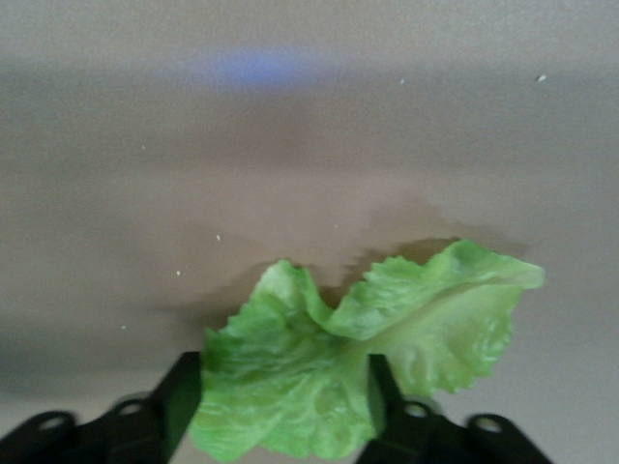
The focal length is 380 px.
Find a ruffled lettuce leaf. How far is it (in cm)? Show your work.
Location: (357, 357)
Edge pixels: (202, 371), (510, 337)
Size in pixels = √((510 − 202)² + (371 − 337)²) = 310 px
True size ≈ 11.9 cm
Distance = focal length × true size ÷ size in pixels = 380 × 11.9 ÷ 310 = 14.6 cm
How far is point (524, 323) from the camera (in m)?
0.17
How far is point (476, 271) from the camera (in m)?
0.14
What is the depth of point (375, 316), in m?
0.14
